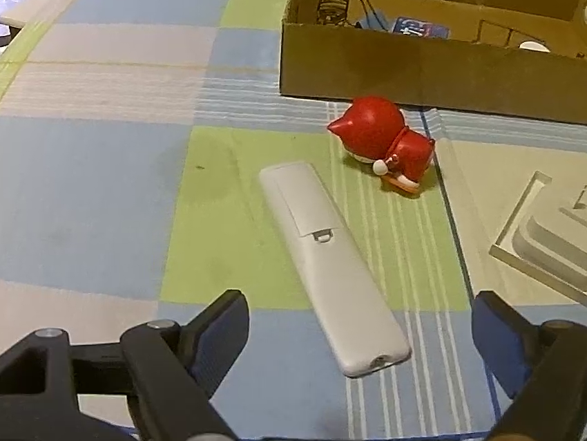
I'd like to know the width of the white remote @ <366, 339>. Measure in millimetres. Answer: Maybe 35 millimetres.
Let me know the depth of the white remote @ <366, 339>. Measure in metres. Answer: Somewhere near 0.252 metres.
